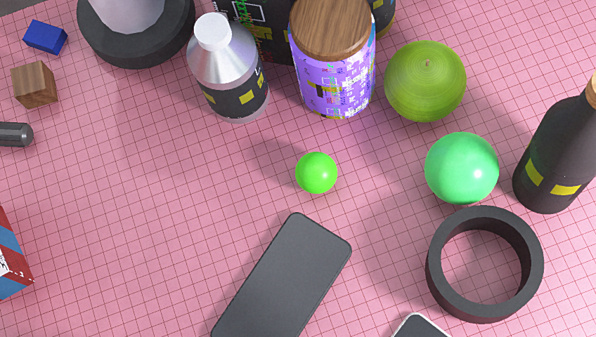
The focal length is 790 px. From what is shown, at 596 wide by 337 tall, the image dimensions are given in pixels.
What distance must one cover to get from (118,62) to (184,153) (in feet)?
0.38

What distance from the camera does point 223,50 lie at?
2.221ft

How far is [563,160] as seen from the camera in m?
0.60

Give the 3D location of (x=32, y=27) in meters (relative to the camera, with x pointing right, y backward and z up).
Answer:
(-0.277, -0.828, 0.147)

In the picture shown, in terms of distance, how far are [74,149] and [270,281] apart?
24.4 centimetres

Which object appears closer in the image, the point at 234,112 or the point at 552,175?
the point at 552,175

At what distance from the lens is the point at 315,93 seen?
727 millimetres

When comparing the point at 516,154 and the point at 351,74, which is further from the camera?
the point at 516,154

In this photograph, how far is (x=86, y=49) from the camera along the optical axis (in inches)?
32.77

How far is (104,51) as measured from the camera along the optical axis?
2.600ft

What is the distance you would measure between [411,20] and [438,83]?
122 mm

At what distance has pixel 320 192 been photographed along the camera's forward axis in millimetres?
738

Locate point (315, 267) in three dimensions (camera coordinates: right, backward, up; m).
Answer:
(0.016, -0.730, -0.091)

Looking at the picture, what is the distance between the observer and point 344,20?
65.7cm

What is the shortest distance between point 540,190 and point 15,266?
475 millimetres

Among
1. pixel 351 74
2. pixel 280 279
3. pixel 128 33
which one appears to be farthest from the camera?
pixel 128 33

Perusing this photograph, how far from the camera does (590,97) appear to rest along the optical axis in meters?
0.53
